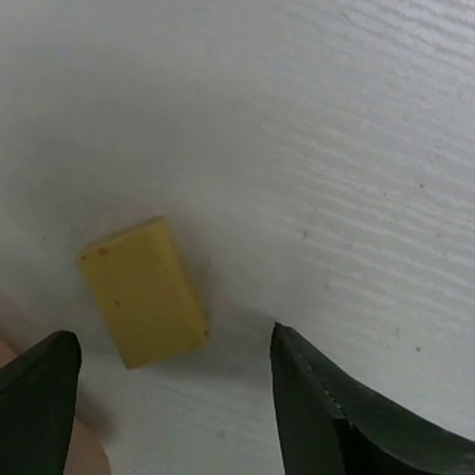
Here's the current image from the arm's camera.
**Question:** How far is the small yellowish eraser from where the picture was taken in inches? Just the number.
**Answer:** 5.6

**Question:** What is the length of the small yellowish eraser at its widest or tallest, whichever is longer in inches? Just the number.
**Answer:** 1.3

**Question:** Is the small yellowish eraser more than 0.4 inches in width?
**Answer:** Yes

